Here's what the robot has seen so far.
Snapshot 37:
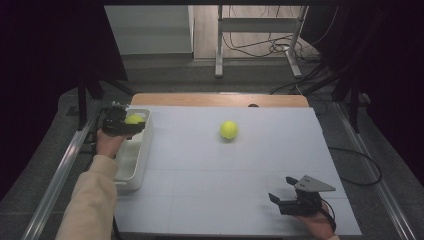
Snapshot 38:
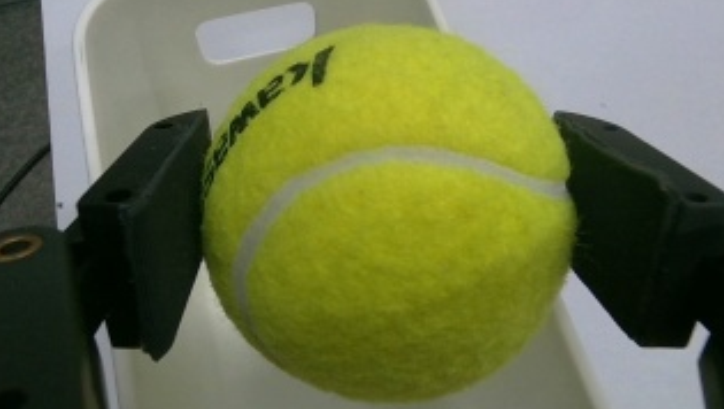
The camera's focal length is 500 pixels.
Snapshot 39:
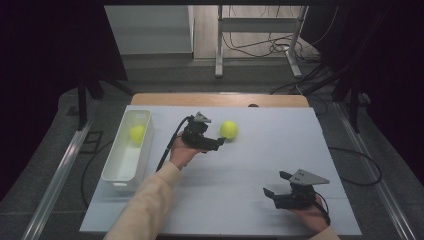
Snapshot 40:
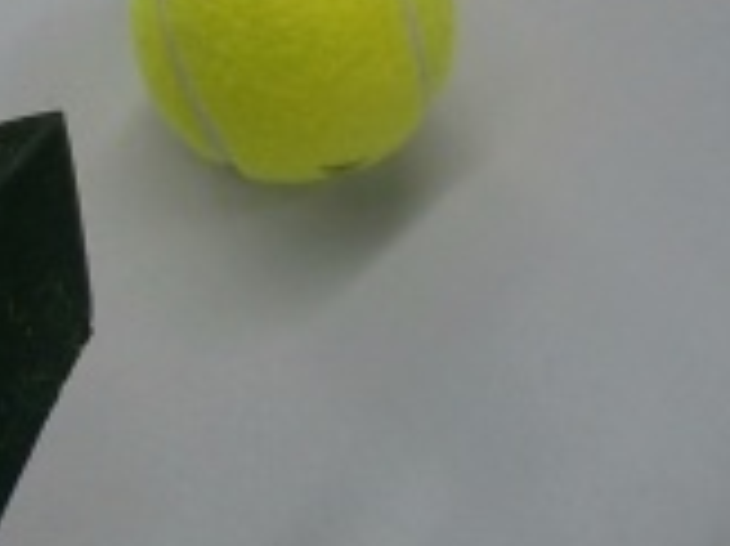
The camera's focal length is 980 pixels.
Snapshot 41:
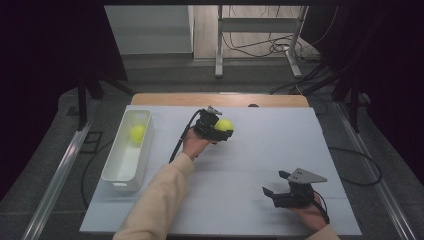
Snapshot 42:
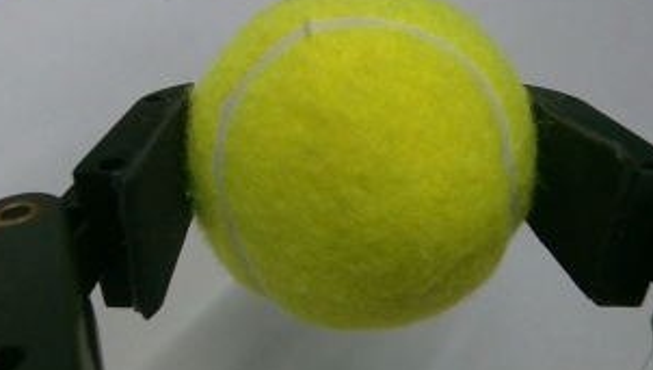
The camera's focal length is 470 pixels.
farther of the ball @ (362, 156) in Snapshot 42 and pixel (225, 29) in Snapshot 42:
pixel (225, 29) in Snapshot 42
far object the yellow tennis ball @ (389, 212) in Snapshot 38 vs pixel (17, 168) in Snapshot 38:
pixel (17, 168) in Snapshot 38
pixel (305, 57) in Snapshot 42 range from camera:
7.9 cm
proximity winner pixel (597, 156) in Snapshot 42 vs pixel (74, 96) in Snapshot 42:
pixel (597, 156) in Snapshot 42
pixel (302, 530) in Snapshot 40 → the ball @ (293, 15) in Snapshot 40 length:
9.6 cm
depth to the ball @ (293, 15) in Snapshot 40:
17.4 cm
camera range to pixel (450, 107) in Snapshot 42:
8.0 cm
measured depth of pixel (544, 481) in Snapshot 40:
19.6 cm
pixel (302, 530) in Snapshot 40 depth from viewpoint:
18.7 cm
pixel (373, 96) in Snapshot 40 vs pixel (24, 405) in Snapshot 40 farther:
pixel (373, 96) in Snapshot 40
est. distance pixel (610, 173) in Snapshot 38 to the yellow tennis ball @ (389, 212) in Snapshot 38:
4.3 cm
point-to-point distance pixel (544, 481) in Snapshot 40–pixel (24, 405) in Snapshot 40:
12.8 cm
